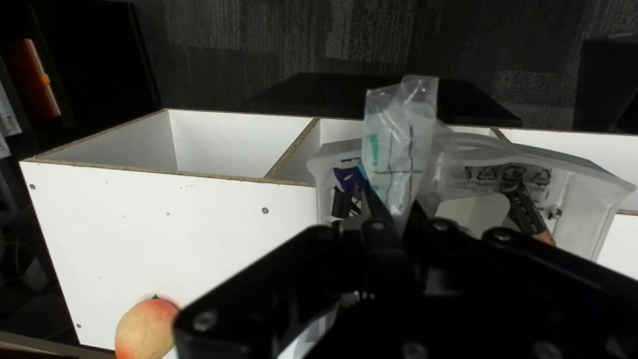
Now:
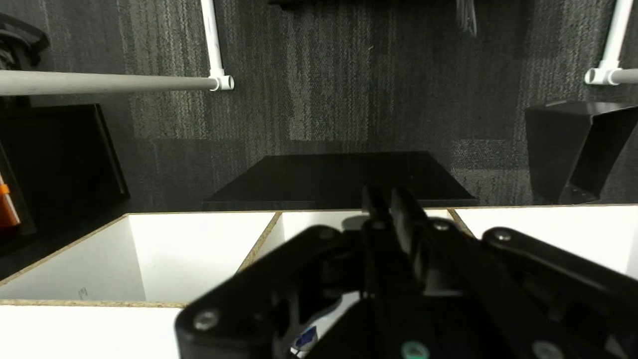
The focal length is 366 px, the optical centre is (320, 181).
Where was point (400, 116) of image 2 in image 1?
[445, 39]
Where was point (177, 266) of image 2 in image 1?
[212, 164]
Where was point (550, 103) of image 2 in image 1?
[613, 35]
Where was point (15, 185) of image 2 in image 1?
[55, 76]
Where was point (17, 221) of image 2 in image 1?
[58, 112]
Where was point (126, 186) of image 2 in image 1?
[159, 93]
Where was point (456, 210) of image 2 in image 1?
[500, 130]
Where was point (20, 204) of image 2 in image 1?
[60, 95]
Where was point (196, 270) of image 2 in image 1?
[231, 170]
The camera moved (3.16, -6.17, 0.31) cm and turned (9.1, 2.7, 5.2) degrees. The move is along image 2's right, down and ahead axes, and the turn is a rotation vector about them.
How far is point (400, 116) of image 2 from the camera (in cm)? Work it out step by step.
Match in image 1: (445, 39)
Lens distortion: small
With the camera's turn undone = (445, 39) rotated by (-9.1, -2.7, -5.2) degrees = (411, 95)
Shift in y = 95 - 116 = -21 px
Pixels from centre = 95 - 181 = -86 px
Depth = (focal length × move down - pixels from centre × move ahead) / shift = (366 × (-6.17) - (-86) × 0.31) / (-21) = (-2258.22 - (-26.66)) / (-21) = -2231.56 / (-21) = 106.3 cm
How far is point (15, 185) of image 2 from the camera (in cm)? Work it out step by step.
Match in image 1: (55, 76)
Lens distortion: small
With the camera's turn undone = (55, 76) rotated by (-9.1, -2.7, -5.2) degrees = (30, 159)
Shift in y = 159 - 185 = -26 px
Pixels from centre = 159 - 181 = -22 px
Depth = (focal length × move down - pixels from centre × move ahead) / shift = (366 × (-6.17) - (-22) × 0.31) / (-26) = (-2258.22 - (-6.82)) / (-26) = -2251.4 / (-26) = 86.6 cm
